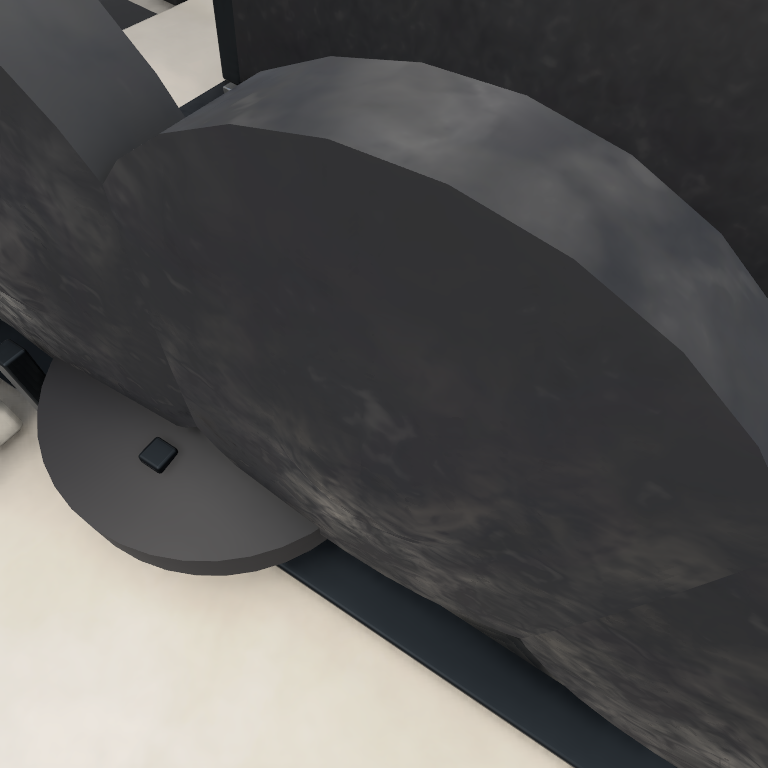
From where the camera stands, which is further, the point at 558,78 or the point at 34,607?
the point at 558,78

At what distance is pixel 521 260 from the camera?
174 millimetres

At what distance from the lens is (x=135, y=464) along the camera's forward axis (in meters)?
0.547

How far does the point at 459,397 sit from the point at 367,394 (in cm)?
5.8

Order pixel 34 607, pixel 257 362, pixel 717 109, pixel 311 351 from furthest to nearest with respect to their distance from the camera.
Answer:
pixel 717 109, pixel 34 607, pixel 257 362, pixel 311 351

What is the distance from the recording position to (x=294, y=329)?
27.3cm

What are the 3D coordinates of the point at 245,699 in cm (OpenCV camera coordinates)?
(-15.8, 35.9, 59.0)

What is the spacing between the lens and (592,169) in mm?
190

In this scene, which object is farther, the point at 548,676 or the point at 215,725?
the point at 548,676

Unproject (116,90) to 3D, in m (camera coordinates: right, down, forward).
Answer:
(-0.147, -0.162, 0.285)

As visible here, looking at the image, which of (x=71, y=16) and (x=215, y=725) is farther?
(x=215, y=725)

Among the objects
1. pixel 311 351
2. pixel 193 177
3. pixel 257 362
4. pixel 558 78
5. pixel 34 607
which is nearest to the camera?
pixel 193 177

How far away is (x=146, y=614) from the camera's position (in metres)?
0.622

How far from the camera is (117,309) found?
391mm

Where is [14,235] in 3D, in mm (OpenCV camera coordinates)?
(-271, -109, 380)

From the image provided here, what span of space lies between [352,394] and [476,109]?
0.496 feet

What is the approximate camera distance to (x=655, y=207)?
19.2cm

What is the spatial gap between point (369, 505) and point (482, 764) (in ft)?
1.400

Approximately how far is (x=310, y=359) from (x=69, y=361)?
1.471ft

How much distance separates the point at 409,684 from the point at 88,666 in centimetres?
36.9

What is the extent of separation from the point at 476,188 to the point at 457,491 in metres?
0.183

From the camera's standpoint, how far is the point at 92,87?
27.8cm

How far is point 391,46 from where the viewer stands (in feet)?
2.796
